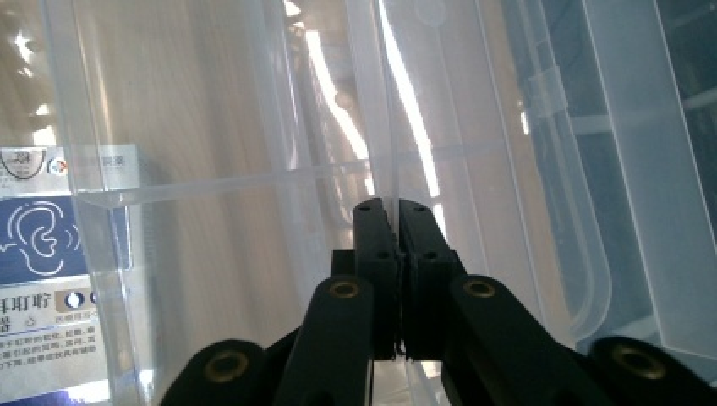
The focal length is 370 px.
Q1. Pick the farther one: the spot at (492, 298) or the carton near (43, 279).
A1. carton near (43, 279)

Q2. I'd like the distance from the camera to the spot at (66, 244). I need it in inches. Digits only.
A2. 7.1

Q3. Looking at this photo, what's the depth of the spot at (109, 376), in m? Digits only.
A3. 0.183

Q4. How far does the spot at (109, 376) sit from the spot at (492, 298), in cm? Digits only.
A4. 20.0

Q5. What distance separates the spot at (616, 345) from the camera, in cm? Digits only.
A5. 6.0

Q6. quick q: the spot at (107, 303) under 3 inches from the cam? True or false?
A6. False.

